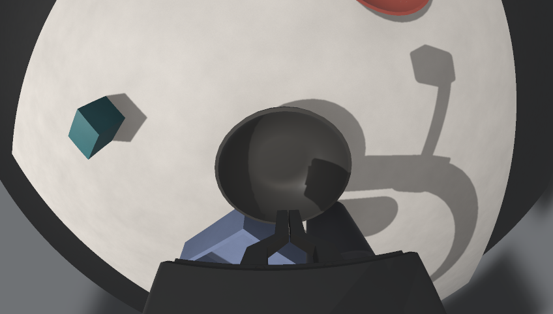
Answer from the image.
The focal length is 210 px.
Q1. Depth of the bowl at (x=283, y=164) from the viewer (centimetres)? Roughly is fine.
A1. From where the picture was taken, the bowl at (x=283, y=164) is about 21cm away.

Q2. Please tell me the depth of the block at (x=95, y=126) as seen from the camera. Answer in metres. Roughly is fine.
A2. The block at (x=95, y=126) sits 0.14m from the camera.

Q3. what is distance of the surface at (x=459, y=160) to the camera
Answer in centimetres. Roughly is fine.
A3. The depth of the surface at (x=459, y=160) is 22cm.

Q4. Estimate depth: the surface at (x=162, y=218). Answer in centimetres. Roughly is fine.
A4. In this image, the depth of the surface at (x=162, y=218) is roughly 25cm.

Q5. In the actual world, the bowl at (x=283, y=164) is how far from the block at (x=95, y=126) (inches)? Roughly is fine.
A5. Going straight from the bowl at (x=283, y=164) to the block at (x=95, y=126) covers 7in.

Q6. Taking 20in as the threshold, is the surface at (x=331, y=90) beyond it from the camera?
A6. No.

